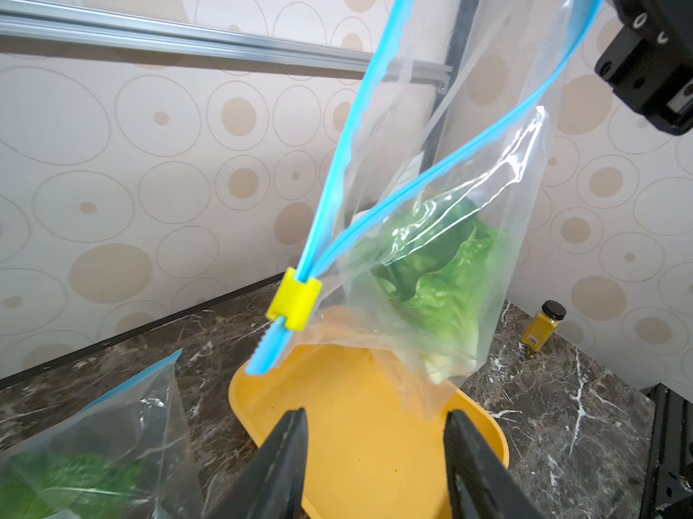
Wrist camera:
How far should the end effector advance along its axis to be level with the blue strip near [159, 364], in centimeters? 17.3 centimeters along the approach axis.
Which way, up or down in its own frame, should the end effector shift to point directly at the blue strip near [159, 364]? It's down in the gripper's frame.
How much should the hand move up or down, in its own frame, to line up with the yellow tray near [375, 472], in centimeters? Shift 34.5 centimeters down.
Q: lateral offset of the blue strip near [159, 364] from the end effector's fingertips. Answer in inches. 9.2 inches to the left or so.
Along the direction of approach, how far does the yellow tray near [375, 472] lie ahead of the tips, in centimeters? Approximately 17.3 centimeters.
